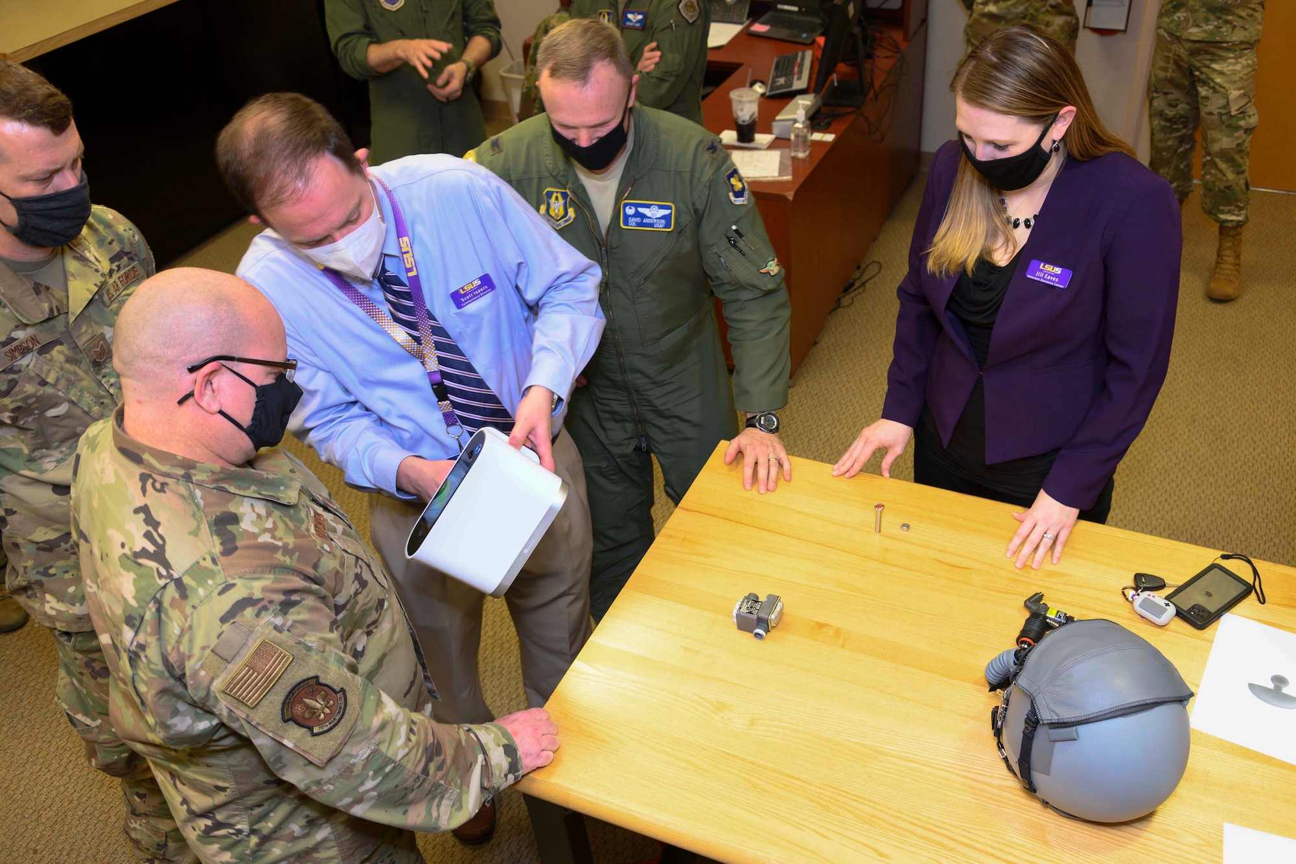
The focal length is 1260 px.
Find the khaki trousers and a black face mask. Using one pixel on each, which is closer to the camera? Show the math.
Khaki trousers: at (527, 598), depth: about 245.0 cm
Black face mask: at (264, 409), depth: about 173.6 cm
Compare the depths: 173.6 < 245.0
Answer: black face mask
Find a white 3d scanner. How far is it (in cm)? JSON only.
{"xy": [487, 514], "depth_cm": 185.9}
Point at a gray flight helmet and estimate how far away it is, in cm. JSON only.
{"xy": [1096, 724], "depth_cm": 158.4}
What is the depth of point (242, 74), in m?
5.190
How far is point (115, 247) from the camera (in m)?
2.357
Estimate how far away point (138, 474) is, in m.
1.644
